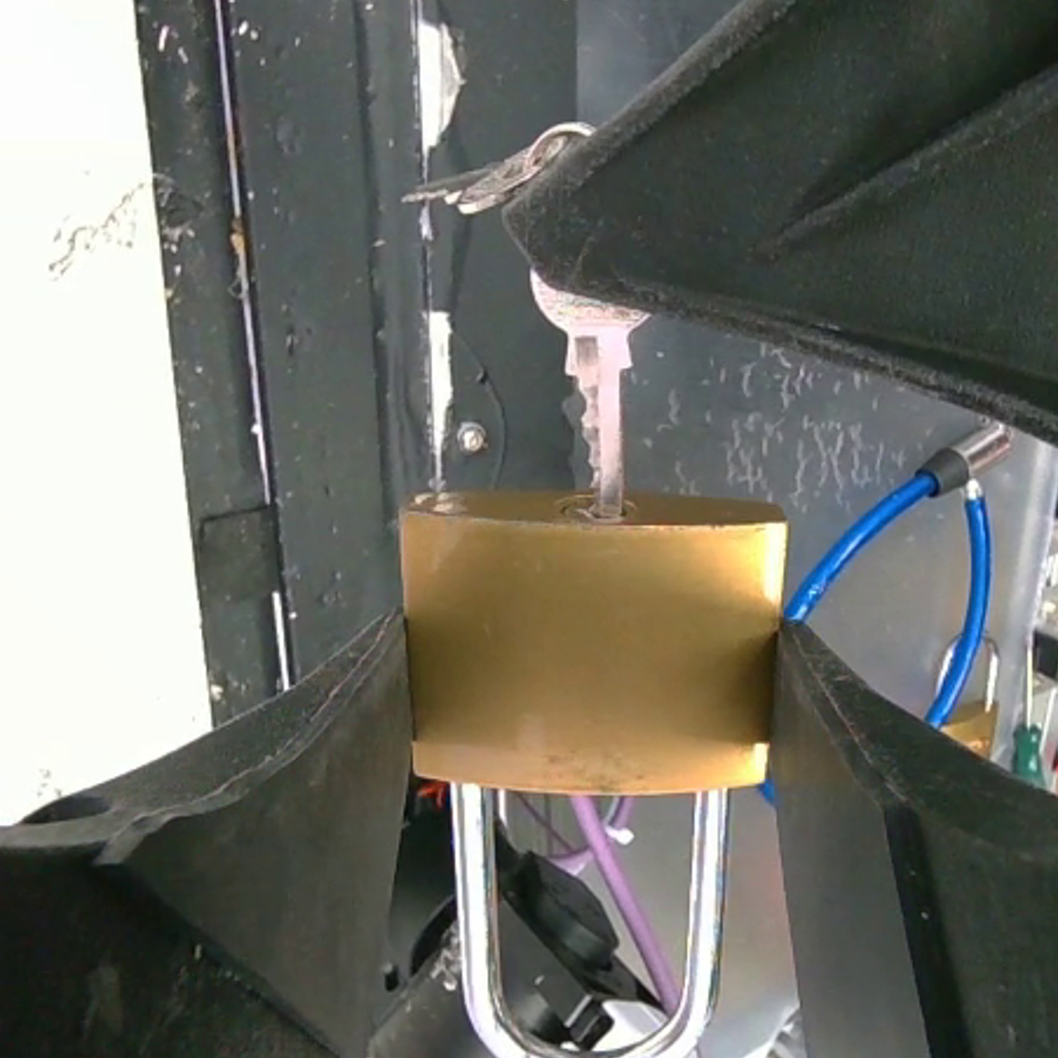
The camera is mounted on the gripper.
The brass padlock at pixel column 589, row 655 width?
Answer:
2.1 inches.
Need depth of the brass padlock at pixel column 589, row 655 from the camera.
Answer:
5.2 inches.
